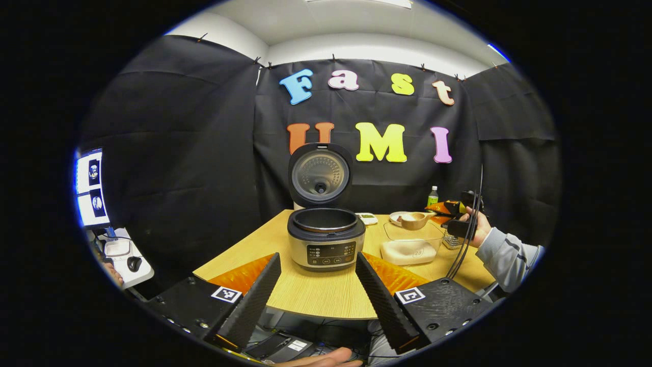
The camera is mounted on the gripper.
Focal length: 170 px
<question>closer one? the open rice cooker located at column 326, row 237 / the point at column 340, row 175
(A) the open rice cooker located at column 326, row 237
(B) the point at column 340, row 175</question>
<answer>(A) the open rice cooker located at column 326, row 237</answer>
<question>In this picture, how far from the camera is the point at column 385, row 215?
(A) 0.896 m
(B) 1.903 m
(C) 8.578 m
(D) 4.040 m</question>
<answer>(A) 0.896 m</answer>
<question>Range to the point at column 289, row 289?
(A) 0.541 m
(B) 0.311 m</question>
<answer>(B) 0.311 m</answer>
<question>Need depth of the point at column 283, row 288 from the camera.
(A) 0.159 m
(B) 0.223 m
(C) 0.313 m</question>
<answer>(C) 0.313 m</answer>
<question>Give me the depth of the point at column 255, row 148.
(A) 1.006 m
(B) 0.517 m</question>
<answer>(A) 1.006 m</answer>
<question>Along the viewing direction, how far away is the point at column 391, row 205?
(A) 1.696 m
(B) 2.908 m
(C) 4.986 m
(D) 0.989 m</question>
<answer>(D) 0.989 m</answer>
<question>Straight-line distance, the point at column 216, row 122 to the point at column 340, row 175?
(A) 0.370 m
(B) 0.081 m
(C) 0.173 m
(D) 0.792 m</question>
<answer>(D) 0.792 m</answer>
